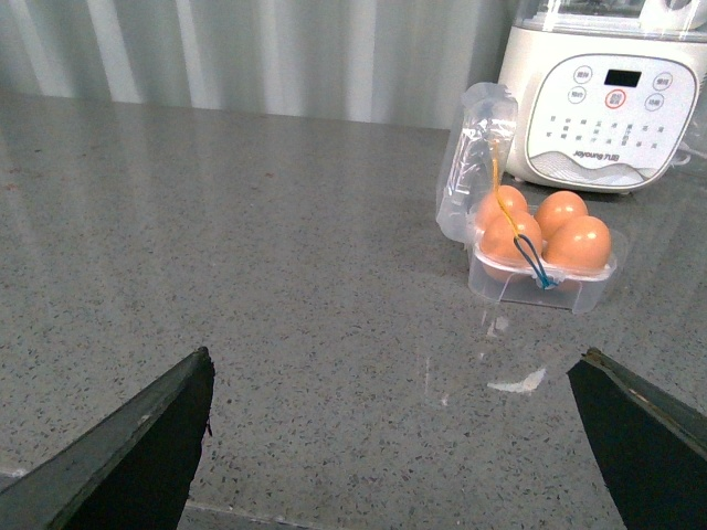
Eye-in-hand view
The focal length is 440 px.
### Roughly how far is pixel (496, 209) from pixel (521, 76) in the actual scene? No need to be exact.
237 mm

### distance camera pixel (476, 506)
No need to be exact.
200 mm

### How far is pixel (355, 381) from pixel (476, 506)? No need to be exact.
92 mm

